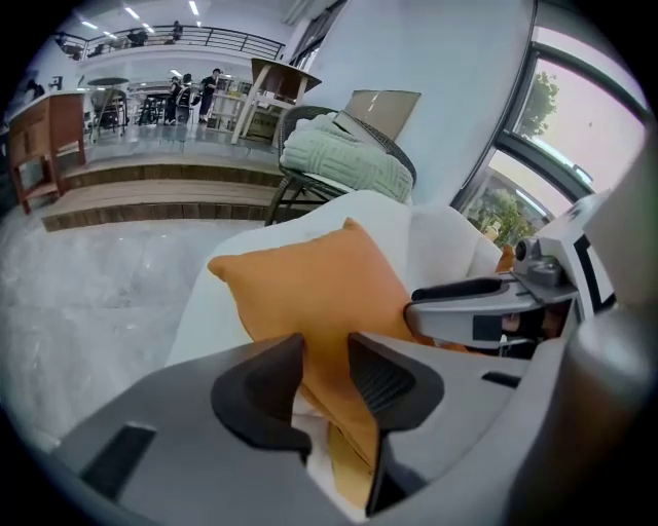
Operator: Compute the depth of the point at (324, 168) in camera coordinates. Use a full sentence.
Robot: The camera is separated from the point at (324, 168) by 0.35 meters.
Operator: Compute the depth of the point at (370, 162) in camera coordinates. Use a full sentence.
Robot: The camera is separated from the point at (370, 162) by 0.34 meters.
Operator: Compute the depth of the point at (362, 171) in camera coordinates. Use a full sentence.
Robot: The camera is separated from the point at (362, 171) by 0.34 meters.
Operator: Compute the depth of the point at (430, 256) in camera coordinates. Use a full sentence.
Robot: The camera is separated from the point at (430, 256) by 0.33 meters.
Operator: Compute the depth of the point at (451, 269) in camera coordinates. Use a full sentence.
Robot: The camera is separated from the point at (451, 269) by 0.33 meters.
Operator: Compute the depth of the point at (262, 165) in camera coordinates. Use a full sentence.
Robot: The camera is separated from the point at (262, 165) by 1.00 meters.
